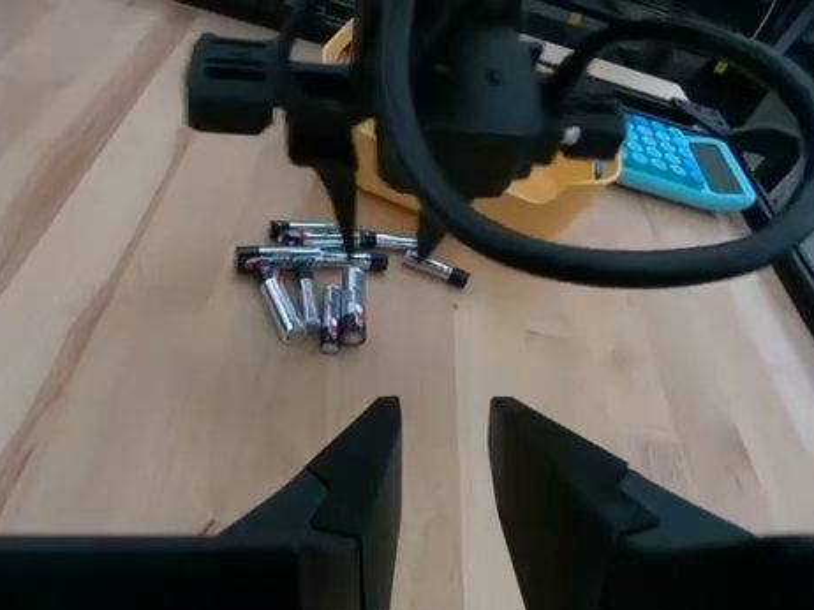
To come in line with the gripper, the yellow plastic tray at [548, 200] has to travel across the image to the left.
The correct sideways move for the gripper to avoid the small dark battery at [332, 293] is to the right.
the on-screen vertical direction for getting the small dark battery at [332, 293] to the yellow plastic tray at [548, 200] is up
